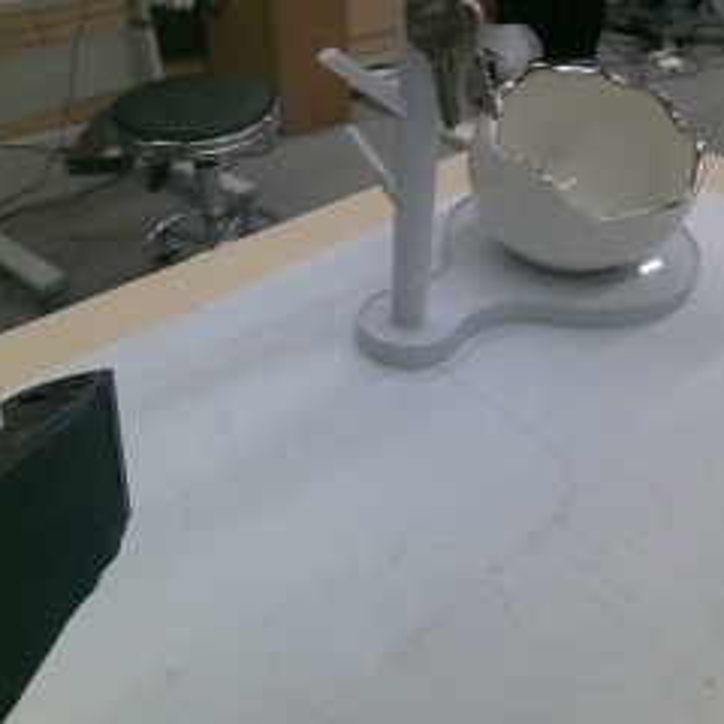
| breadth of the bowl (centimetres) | 12.4 |
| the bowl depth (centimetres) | 43.2 |
